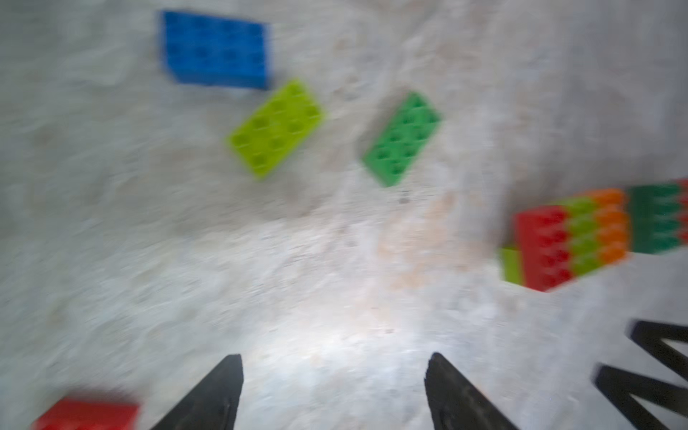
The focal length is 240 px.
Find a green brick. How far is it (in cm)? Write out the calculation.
Pixel: (390, 156)
Opposite edges: (376, 176), (428, 103)
Size in pixels = √((428 - 376)² + (176 - 103)²) = 90 px
Real size ≈ 6.8 cm
Depth = focal length × real size / size in pixels = 240 × 6.8 / 90 = 18.1 cm
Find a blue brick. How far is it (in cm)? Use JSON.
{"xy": [213, 49], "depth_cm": 14.9}
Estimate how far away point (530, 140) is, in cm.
23.6
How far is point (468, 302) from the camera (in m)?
0.226
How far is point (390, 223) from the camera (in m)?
0.204
